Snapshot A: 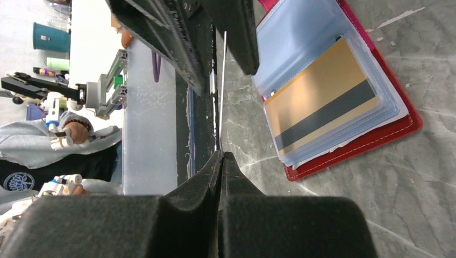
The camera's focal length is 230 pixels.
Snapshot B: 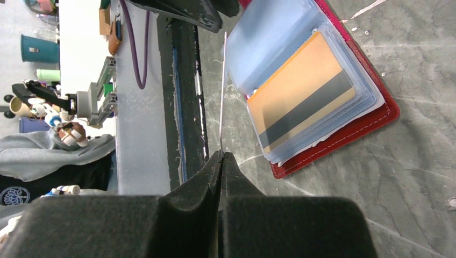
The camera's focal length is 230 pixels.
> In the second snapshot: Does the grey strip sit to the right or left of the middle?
Right.
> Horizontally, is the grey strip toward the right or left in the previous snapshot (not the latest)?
Right.
